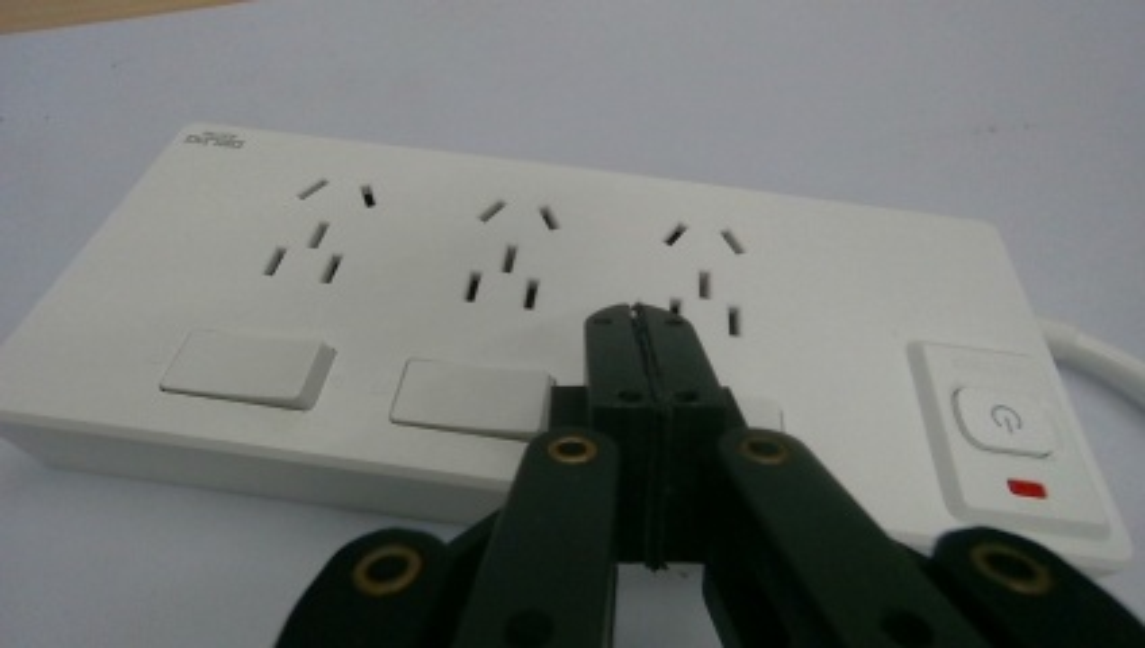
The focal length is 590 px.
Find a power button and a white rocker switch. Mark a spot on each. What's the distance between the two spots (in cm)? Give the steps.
Power button: at (1003, 419), depth ≈ 11.4 cm
White rocker switch: at (260, 371), depth ≈ 11.1 cm
Difference in the image plane ≈ 14.4 cm
Depth difference = 11.4 - 11.1 = 0.3 cm
Straight-line distance = √(difference in the image plane² + depth difference²) = √(14.4² + 0.3²) = 14.4 cm
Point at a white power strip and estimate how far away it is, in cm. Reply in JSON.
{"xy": [301, 338], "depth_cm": 11.7}
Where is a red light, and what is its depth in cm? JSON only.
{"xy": [1027, 490], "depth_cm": 10.6}
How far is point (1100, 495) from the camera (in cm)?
10.8
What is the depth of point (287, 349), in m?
0.114
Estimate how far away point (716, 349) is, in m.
0.122
